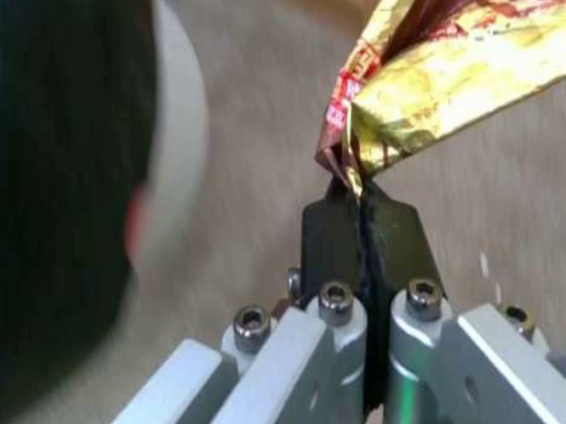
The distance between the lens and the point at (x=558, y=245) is 46.5 centimetres.
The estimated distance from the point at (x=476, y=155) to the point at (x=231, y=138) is 34.0 centimetres.
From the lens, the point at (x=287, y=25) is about 70.4 centimetres away.
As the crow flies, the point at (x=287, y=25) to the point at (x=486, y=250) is 42.6 centimetres.
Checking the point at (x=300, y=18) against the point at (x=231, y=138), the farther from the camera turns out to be the point at (x=300, y=18).
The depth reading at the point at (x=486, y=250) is 47.6 centimetres.
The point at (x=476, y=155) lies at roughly 53.8 centimetres from the camera.
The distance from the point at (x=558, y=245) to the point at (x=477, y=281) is 10.7 centimetres.
